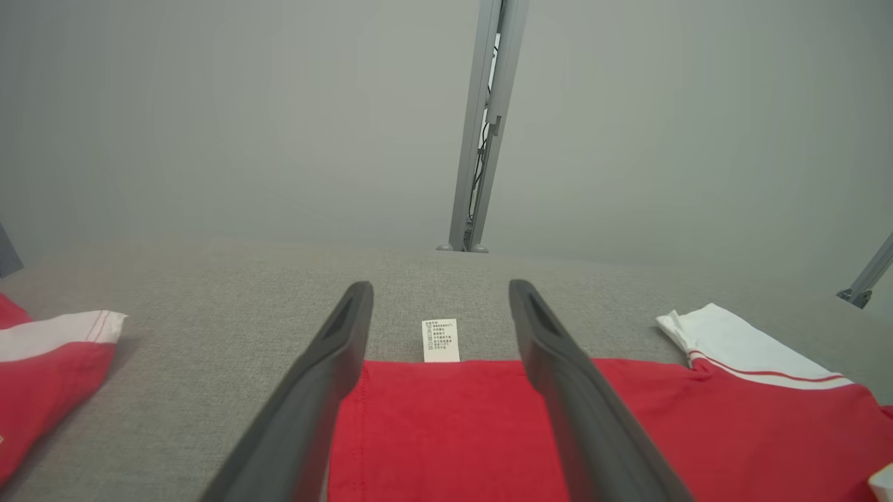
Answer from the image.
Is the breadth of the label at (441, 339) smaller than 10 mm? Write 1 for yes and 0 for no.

0

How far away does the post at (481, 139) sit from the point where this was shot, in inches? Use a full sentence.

The post at (481, 139) is at a depth of 25 in.

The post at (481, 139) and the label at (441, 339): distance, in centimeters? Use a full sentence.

The 3D distance between the post at (481, 139) and the label at (441, 339) comes to 49 cm.

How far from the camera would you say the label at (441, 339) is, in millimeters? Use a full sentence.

The label at (441, 339) sits 241 mm from the camera.

